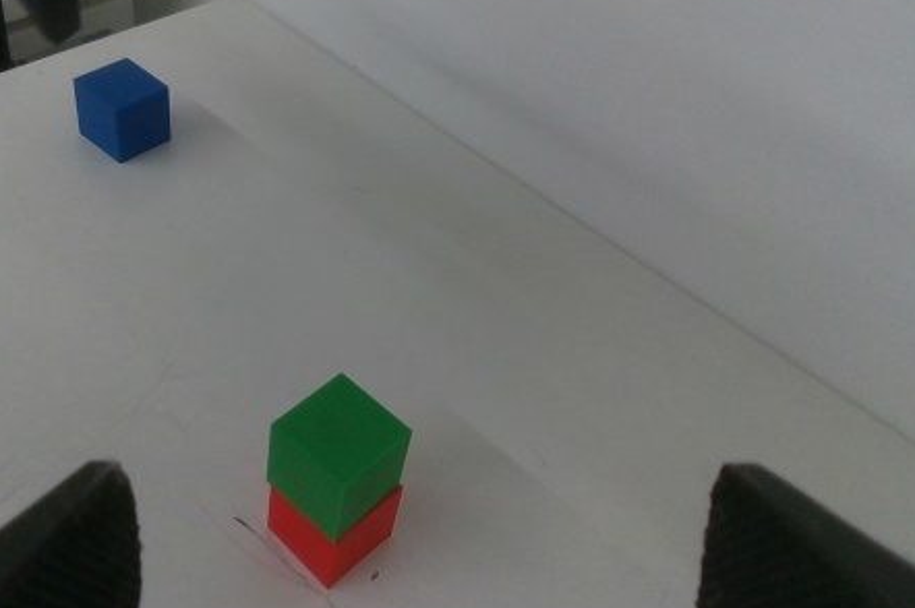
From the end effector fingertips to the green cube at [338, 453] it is 32 cm.
